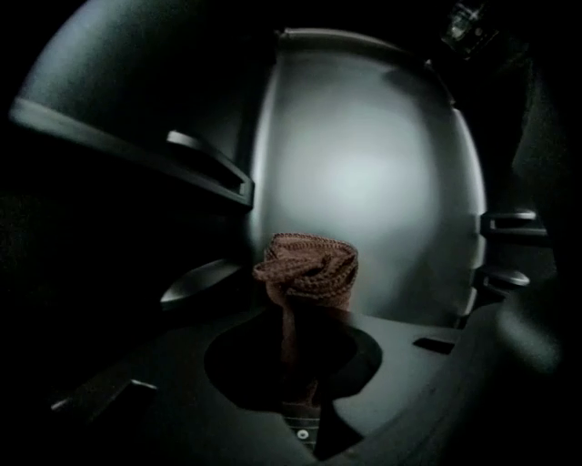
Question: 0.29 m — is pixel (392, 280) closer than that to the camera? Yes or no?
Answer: yes

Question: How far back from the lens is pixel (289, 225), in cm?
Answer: 13.5 cm

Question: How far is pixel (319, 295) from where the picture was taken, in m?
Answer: 0.098 m

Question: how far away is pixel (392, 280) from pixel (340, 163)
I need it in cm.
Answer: 13.3 cm

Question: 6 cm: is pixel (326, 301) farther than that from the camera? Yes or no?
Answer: yes

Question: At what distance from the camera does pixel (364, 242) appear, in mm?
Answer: 125 mm

